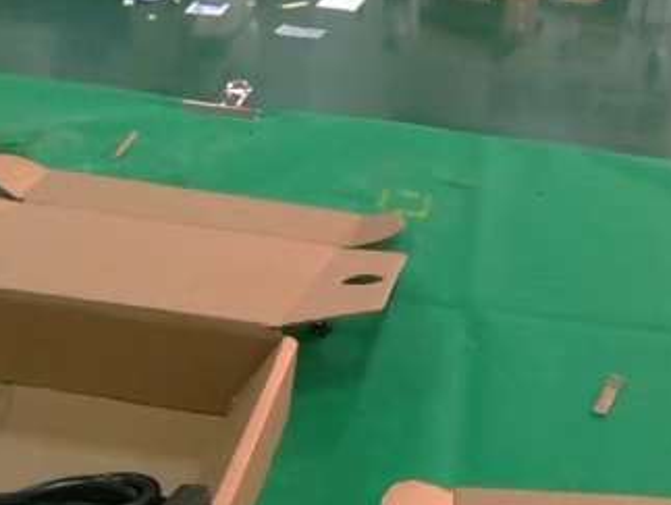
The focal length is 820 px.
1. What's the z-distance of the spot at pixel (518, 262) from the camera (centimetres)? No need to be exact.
56 centimetres
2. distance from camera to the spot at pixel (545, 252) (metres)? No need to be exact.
0.57 metres
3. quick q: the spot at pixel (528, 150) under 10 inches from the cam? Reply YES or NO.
NO
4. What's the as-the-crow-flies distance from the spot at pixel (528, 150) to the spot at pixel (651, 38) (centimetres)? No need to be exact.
316 centimetres
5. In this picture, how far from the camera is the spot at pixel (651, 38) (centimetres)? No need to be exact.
348 centimetres
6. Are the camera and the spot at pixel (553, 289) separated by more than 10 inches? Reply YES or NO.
YES
